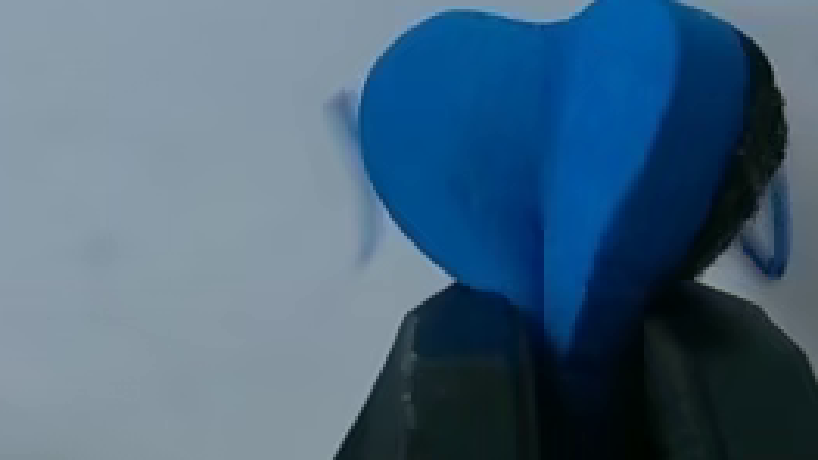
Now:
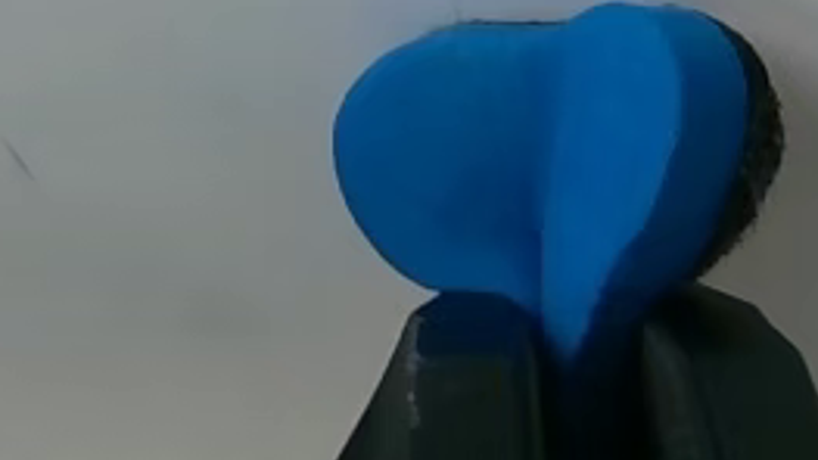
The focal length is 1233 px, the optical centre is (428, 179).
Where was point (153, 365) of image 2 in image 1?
[242, 414]
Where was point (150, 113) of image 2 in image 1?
[244, 257]
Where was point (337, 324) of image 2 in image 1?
[357, 393]
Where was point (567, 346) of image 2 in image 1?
on the gripper
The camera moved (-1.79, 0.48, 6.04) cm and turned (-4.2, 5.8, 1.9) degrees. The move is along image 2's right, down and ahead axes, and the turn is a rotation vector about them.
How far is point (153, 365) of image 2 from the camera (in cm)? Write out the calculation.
Match in image 1: (242, 414)
Lens distortion: small
Corrected for the turn = (242, 414) rotated by (4.2, -5.8, -1.9) degrees = (121, 333)
Disparity in x = 121 - 153 = -32 px
Pixels from centre = 121 - 428 = -307 px
Depth = (focal length * move right - pixels from centre * move ahead) / disparity = (1233 * (-1.79) - (-307) * 6.04) / (-32) = (-2207.07 - (-1854.28)) / (-32) = -352.79 / (-32) = 11.0 cm
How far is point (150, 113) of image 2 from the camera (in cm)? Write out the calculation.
Match in image 1: (244, 257)
Lens distortion: small
Corrected for the turn = (244, 257) rotated by (4.2, -5.8, -1.9) degrees = (116, 175)
Disparity in y = 175 - 113 = 62 px
Pixels from centre = 175 - 179 = -4 px
Depth = (focal length * move down - pixels from centre * move ahead) / disparity = (1233 * 0.48 - (-4) * 6.04) / 62 = (591.84 - (-24.16)) / 62 = 616 / 62 = 9.9 cm
